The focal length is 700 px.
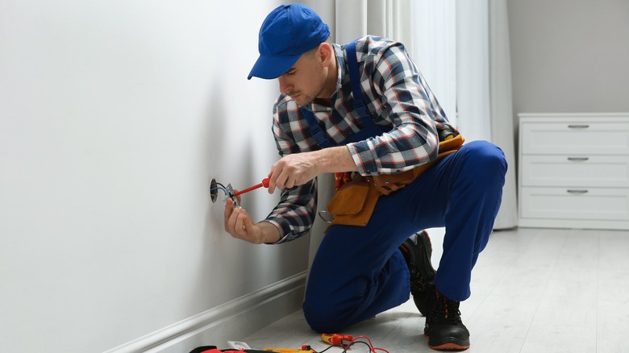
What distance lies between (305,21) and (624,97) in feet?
12.1

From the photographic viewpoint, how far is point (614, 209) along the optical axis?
4.18m

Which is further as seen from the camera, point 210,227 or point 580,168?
point 580,168

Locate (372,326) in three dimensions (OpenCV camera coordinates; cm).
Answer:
(15, 39, 183)

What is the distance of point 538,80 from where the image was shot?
187 inches

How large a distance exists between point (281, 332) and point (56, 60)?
0.96 meters

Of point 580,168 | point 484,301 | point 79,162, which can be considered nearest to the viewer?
point 79,162

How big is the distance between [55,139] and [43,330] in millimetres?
303

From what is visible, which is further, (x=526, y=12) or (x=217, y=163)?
(x=526, y=12)

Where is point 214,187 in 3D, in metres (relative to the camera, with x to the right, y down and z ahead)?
(-0.23, 0.03, 1.62)

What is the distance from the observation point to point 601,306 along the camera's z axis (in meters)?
2.05

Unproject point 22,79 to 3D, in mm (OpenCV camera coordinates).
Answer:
(-434, -144, 1035)

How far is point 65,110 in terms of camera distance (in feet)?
3.69

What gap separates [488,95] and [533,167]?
532mm

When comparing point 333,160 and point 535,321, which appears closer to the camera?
point 333,160

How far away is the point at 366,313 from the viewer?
72.4 inches

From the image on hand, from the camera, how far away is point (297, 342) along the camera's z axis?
169 centimetres

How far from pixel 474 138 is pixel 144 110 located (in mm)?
2881

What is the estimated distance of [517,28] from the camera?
4801mm

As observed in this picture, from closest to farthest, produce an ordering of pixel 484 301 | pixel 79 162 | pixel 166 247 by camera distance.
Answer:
pixel 79 162, pixel 166 247, pixel 484 301

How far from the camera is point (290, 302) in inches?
80.0

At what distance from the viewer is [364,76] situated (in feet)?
5.57

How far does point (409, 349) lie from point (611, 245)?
7.47 feet
